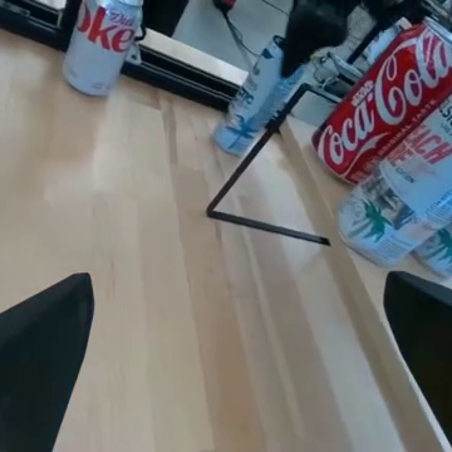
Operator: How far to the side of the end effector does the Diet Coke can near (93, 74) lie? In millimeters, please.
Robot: Left: 133mm.
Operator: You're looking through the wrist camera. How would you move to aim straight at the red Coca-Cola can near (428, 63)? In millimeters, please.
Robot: Right: 144mm; up: 62mm.
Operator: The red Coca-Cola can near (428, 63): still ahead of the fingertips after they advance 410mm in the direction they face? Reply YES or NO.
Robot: NO.
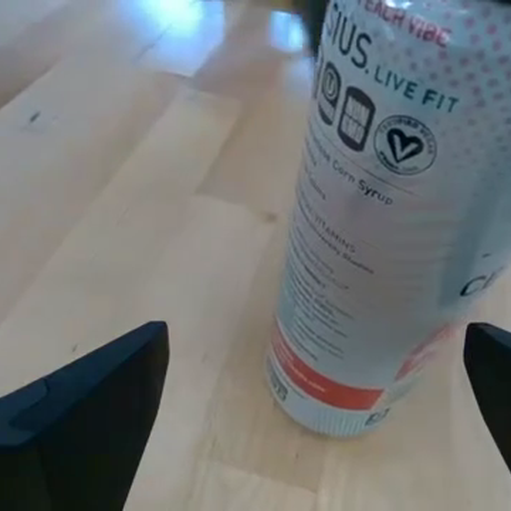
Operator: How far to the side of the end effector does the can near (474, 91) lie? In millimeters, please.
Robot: Right: 20mm.
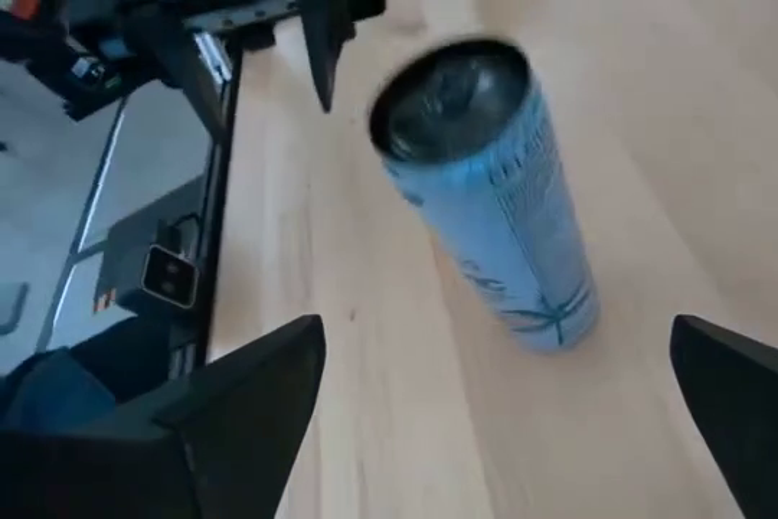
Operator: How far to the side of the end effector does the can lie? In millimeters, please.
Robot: Left: 7mm.
